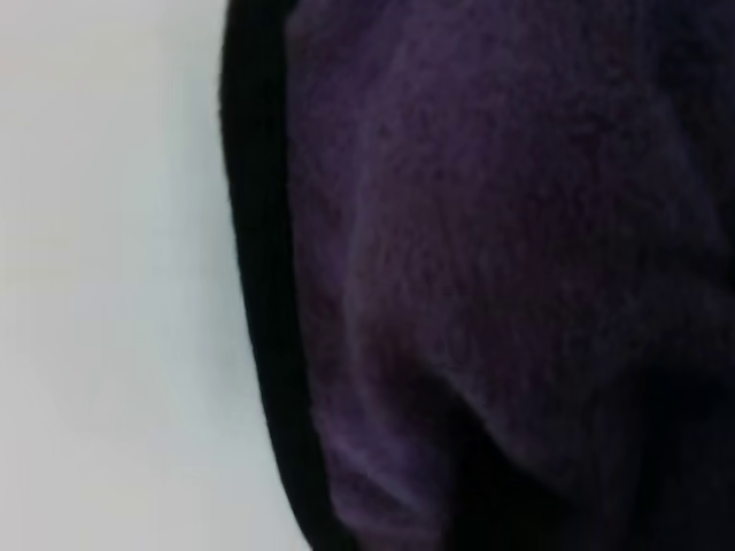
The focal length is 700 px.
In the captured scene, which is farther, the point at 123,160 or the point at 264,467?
the point at 264,467

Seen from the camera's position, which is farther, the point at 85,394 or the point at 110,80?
the point at 85,394

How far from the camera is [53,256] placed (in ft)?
0.39

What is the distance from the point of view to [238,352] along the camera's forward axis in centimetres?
12.9

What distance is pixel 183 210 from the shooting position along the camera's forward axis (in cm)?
11.5

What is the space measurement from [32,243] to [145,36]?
4.1cm

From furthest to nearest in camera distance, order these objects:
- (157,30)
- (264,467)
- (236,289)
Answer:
(264,467)
(236,289)
(157,30)

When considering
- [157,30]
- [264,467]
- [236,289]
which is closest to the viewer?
[157,30]

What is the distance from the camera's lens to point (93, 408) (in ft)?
0.44

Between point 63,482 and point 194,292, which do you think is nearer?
point 194,292

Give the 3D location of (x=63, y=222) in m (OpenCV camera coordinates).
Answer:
(-0.049, -0.010, 0.116)

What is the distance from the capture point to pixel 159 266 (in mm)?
120

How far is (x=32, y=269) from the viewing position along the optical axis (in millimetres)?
120

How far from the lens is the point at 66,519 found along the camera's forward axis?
0.15 m

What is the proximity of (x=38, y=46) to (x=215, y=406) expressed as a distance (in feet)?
0.23

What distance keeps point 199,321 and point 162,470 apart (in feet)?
0.12

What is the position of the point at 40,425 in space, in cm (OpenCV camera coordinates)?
(-6.2, 2.8, 13.7)

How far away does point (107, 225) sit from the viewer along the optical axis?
0.381 feet

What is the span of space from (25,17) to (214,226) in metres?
0.04

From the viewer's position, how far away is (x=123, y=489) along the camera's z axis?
0.479 feet

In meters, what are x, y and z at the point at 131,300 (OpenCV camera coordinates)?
(-0.040, 0.003, 0.123)

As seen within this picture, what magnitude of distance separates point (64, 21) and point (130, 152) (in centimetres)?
2.0
